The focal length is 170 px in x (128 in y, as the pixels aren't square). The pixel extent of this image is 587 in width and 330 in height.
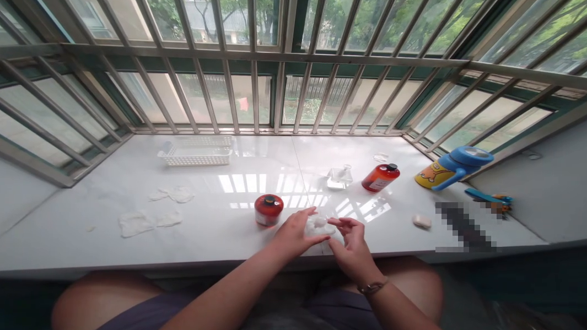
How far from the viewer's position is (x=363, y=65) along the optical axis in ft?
2.086

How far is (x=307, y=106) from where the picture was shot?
408.8cm

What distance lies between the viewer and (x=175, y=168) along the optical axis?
2.058 ft

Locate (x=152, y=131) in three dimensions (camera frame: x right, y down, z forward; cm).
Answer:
(-69.7, -21.4, 75.9)

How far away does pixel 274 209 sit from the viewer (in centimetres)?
42.5

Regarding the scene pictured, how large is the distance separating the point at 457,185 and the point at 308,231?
25.59 inches

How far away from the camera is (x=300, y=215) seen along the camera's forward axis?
0.428m

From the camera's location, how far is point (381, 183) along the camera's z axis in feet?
1.932

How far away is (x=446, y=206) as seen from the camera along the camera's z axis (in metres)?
0.586

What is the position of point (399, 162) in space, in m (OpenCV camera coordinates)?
(0.524, -0.019, 0.919)

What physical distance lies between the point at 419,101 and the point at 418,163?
391 mm

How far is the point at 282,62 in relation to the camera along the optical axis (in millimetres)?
577

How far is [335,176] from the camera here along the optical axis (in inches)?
23.85

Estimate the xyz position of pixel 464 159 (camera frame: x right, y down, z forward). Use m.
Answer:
(0.513, -0.022, 0.576)
